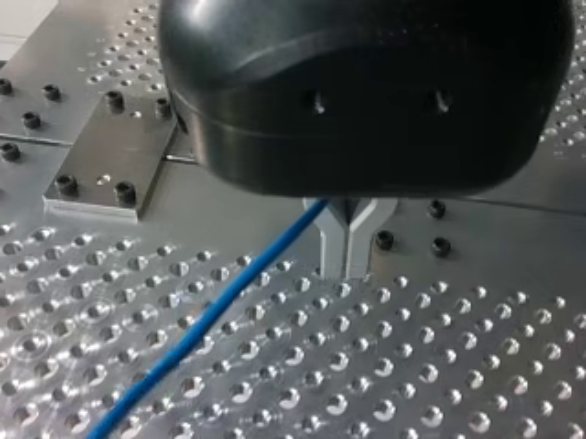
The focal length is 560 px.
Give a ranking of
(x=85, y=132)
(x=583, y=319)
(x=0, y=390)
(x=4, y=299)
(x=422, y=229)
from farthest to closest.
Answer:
(x=85, y=132) > (x=422, y=229) > (x=583, y=319) > (x=4, y=299) > (x=0, y=390)

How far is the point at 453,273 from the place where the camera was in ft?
0.935

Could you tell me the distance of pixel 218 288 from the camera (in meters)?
0.265

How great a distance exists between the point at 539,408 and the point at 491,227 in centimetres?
10.8

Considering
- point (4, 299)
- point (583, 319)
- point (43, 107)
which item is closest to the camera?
point (4, 299)

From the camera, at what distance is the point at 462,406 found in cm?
23.3

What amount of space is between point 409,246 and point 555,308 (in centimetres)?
7.8

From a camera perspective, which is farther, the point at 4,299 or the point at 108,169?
the point at 108,169

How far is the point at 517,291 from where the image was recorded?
0.280 meters

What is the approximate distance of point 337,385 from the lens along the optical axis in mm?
235

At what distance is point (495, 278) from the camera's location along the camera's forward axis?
0.285 m

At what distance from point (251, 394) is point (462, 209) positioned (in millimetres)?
166

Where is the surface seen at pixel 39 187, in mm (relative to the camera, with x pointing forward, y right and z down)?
(303, -136, -17)

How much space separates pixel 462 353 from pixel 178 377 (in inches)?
4.99

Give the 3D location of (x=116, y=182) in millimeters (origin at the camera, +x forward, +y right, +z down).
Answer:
(304, -95, -20)

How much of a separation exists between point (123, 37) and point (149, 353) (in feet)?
0.883

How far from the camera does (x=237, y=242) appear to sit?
287mm

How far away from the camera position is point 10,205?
291 millimetres

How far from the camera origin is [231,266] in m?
0.276

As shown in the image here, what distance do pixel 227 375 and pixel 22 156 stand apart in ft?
0.595

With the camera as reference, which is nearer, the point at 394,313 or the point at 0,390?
the point at 0,390

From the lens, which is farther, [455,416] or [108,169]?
[108,169]

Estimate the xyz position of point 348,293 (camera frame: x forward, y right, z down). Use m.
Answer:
(0.270, 0.027, 0.036)
